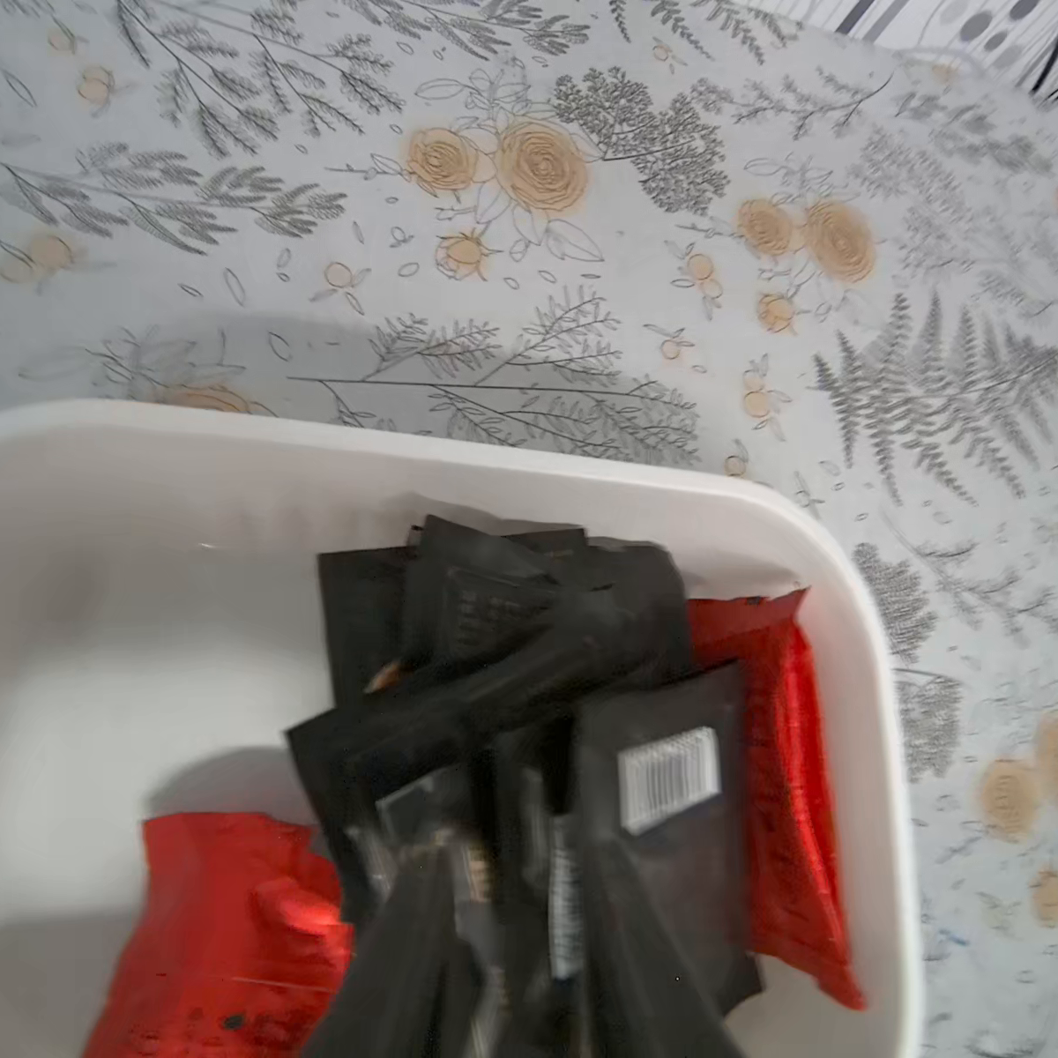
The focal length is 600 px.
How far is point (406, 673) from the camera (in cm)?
14.3
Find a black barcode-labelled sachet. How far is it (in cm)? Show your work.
Location: (671, 773)
Edge pixels: (657, 742), (678, 813)
Apparent size = √((678 − 657)² + (813 − 742)²) = 74 px
Actual size ≈ 1.8 cm
Depth = focal length × actual size ÷ apparent size = 600 × 1.8 ÷ 74 = 14.6 cm
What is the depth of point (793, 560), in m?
0.173
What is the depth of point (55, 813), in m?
0.161
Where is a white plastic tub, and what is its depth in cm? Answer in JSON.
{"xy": [48, 663], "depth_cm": 16.4}
